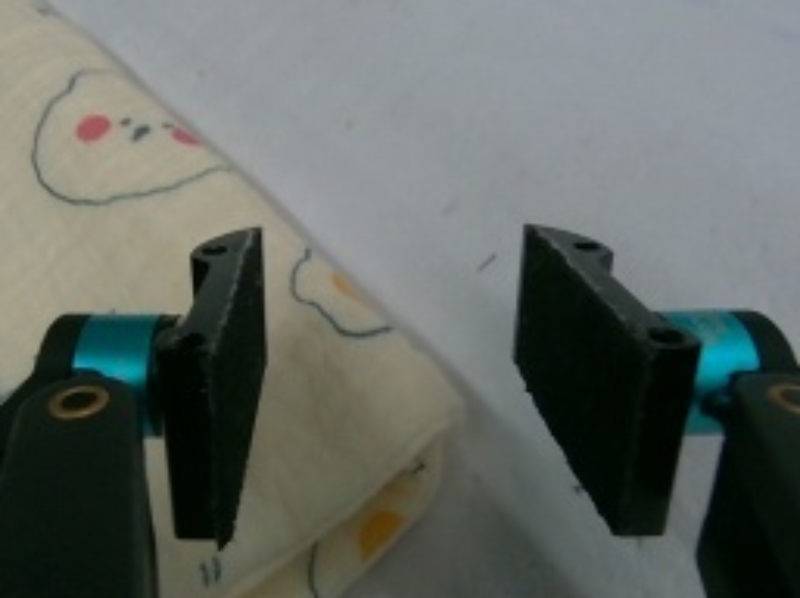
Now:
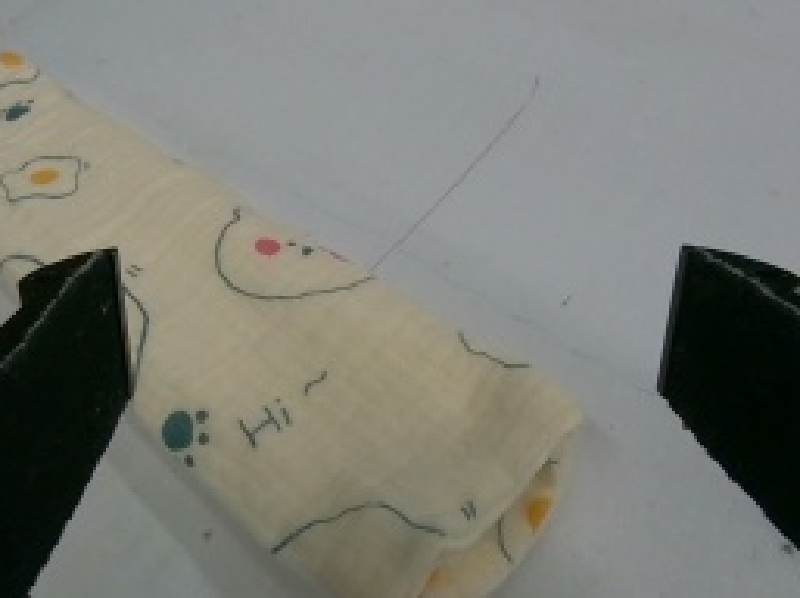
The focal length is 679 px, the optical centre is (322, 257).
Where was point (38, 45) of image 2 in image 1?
out of view
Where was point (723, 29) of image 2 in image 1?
out of view
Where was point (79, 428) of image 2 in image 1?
on the gripper
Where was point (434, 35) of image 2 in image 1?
out of view
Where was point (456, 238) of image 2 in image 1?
out of view
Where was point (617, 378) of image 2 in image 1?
out of view
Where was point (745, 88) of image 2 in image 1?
out of view
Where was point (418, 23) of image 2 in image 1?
out of view
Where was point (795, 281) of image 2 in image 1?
on the gripper
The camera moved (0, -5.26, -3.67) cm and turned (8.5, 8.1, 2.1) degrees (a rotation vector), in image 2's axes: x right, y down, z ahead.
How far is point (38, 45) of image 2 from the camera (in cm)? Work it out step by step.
Same point in image 1: out of view, so can't triangulate
Estimated depth ≈ 35.3 cm
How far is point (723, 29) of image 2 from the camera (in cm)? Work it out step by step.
Same point in image 1: out of view, so can't triangulate
Estimated depth ≈ 25.2 cm
